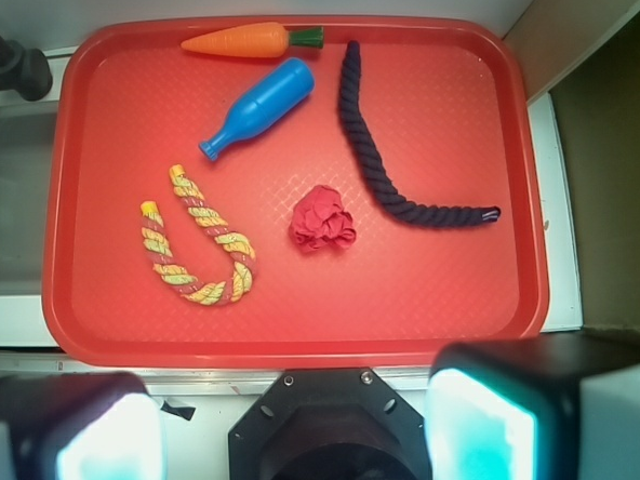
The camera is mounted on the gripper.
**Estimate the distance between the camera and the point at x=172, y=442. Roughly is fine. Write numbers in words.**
ten inches

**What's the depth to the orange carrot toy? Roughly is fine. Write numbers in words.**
twelve inches

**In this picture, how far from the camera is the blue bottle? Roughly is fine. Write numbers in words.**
eleven inches

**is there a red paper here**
yes

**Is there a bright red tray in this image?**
yes

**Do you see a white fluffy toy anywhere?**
no

